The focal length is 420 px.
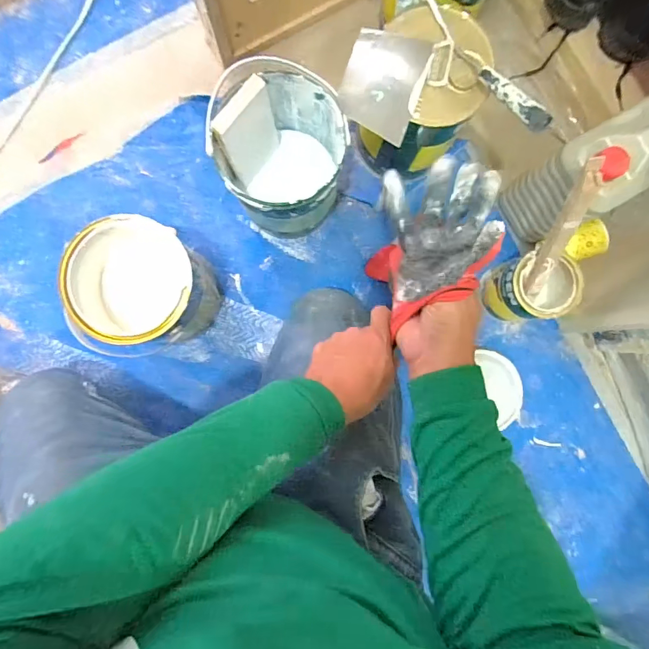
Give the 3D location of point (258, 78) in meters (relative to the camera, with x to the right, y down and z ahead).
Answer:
(-0.084, -0.311, 0.531)

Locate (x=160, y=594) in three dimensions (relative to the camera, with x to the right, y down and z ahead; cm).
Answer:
(-10.1, 16.7, 25.9)

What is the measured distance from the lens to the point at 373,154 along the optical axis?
70.4 cm

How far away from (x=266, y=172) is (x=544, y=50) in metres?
0.53

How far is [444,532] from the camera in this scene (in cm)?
34.1

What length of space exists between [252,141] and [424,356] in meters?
0.41

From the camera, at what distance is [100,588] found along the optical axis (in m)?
0.22

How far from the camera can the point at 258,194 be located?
0.83 metres

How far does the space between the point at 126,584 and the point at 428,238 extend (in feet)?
1.20

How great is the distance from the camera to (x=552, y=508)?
0.76 m

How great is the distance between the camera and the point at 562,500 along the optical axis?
756mm

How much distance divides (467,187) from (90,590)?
0.44m

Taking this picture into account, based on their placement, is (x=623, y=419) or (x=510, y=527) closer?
(x=510, y=527)

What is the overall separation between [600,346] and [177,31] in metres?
0.92

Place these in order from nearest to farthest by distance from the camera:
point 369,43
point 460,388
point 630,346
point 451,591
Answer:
point 451,591 < point 460,388 < point 369,43 < point 630,346

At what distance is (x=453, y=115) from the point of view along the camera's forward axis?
568 mm

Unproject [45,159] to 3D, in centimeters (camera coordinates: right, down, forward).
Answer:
(-49.6, -29.2, 74.6)

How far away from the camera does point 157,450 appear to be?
0.889 ft

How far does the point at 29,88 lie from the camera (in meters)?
0.74

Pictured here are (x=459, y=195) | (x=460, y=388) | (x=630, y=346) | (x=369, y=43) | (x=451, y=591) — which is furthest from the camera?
(x=630, y=346)

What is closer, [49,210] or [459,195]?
[459,195]

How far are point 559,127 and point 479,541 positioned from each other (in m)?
0.76

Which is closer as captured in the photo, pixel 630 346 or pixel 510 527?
pixel 510 527
